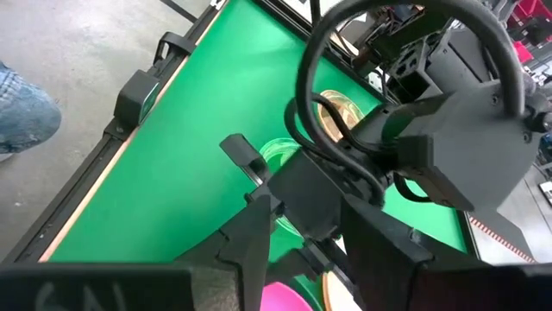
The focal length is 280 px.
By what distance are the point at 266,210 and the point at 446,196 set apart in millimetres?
111

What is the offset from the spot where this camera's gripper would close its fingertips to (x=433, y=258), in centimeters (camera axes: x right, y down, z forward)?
(2.3, 0.3, -4.9)

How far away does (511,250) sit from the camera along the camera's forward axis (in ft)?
8.947

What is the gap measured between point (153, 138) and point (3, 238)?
0.897m

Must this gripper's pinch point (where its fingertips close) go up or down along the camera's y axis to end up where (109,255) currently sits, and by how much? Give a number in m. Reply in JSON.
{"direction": "down", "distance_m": 0.068}

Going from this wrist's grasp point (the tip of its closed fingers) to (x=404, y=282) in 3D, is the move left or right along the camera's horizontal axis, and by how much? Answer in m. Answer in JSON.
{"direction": "right", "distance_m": 0.018}

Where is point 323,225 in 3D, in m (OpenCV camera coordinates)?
(0.027, 0.039, 0.163)

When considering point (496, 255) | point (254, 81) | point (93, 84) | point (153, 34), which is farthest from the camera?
point (496, 255)

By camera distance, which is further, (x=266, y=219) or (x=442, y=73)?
(x=442, y=73)

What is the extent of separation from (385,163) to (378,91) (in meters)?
0.588

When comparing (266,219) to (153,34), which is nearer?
(266,219)

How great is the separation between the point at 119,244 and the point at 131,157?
0.299ft

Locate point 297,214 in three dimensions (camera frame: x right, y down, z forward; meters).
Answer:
(0.012, 0.035, 0.169)

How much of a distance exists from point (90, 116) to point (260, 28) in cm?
94.8

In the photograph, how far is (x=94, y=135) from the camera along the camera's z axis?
1.125 metres

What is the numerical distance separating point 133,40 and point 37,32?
39.1 cm

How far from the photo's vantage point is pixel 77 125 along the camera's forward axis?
1.104m

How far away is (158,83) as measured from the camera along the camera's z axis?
12.14 inches

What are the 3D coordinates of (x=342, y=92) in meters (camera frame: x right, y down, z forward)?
(0.148, -0.146, 0.638)

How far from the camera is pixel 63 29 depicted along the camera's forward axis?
1268mm

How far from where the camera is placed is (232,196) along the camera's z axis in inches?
13.59

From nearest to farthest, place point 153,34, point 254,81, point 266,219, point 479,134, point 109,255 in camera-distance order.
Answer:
point 266,219 → point 479,134 → point 109,255 → point 254,81 → point 153,34

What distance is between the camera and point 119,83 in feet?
4.260

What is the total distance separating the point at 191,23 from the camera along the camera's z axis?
1782mm

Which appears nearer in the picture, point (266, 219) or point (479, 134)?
point (266, 219)

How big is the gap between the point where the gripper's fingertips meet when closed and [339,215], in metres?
0.058

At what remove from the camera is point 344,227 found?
0.327ft
